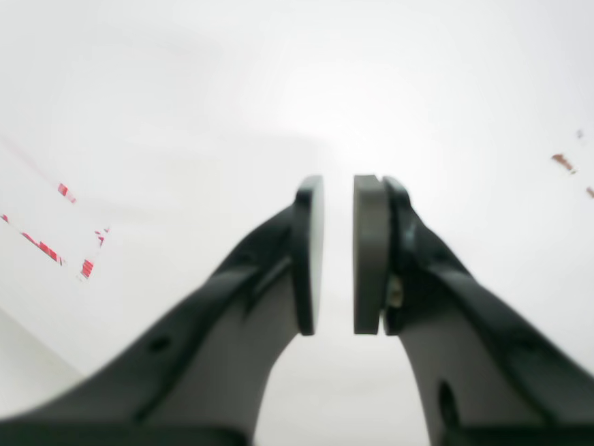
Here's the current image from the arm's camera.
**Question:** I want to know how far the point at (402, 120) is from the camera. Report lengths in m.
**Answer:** 0.149 m.

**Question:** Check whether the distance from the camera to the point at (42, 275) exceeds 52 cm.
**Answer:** No.

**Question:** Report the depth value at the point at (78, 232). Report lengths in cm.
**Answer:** 29.1 cm.

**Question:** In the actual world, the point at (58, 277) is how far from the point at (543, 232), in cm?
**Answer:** 35.9 cm.

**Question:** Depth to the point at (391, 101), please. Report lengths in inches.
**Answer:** 5.8 in.

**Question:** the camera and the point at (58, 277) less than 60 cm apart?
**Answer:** Yes.

